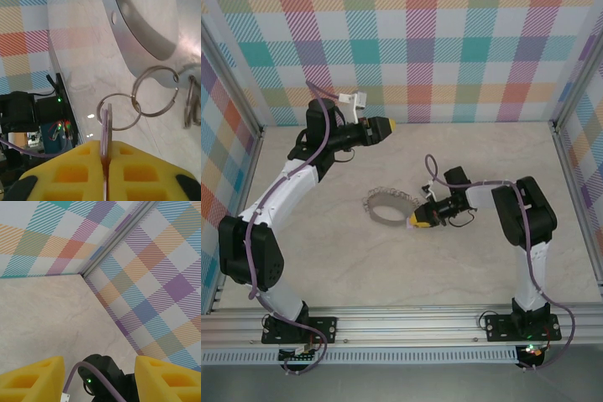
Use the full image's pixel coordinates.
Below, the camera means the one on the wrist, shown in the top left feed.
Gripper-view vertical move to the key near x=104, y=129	up
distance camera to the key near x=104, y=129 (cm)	8
